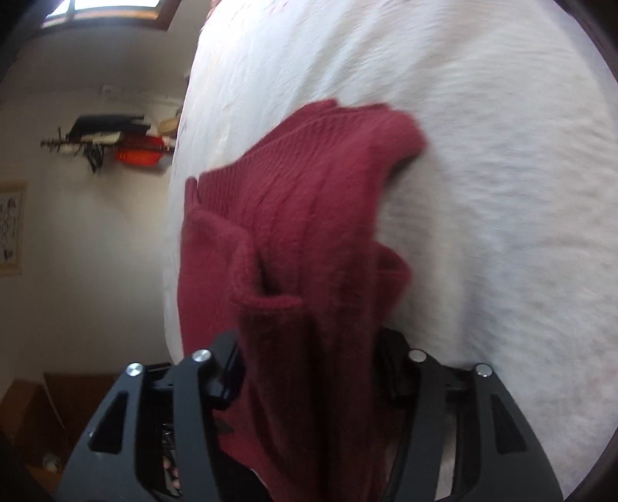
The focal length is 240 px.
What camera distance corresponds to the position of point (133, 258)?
172.9cm

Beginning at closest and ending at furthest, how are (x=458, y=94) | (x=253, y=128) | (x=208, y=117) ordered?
1. (x=458, y=94)
2. (x=253, y=128)
3. (x=208, y=117)

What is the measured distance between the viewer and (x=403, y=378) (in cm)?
6.6

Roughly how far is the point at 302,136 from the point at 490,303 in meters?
0.121

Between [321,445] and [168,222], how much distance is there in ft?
2.556

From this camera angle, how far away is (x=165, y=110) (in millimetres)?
1773

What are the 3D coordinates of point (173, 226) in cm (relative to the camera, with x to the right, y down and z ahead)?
(-37.9, -7.2, 56.9)

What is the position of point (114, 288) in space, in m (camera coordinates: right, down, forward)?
(-1.795, 0.328, 1.578)

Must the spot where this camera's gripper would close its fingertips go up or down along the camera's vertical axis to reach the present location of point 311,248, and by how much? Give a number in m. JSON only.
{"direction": "up", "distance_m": 0.038}

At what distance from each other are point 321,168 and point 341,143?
0.63 inches

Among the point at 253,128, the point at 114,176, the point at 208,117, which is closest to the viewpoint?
the point at 253,128

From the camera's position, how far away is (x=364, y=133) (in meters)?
0.092

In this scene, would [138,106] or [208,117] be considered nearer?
[208,117]

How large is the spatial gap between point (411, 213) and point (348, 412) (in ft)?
0.283

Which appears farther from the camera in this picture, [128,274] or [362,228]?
[128,274]

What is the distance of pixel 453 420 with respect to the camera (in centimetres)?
6.5

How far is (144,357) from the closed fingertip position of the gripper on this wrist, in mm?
2531

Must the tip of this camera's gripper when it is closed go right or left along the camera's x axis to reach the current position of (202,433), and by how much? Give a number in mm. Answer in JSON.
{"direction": "left", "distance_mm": 28}

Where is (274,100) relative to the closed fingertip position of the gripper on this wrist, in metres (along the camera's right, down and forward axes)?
(-0.037, -0.183, 0.063)

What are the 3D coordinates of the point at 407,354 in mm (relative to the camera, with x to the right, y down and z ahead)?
(34, 36, 73)

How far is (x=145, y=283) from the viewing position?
71.51 inches

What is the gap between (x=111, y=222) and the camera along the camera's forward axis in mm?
1541

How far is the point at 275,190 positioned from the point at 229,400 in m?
0.097

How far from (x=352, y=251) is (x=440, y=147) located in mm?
60

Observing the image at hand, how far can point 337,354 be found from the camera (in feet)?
0.259

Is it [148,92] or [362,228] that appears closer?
[362,228]

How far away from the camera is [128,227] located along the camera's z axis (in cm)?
167.3
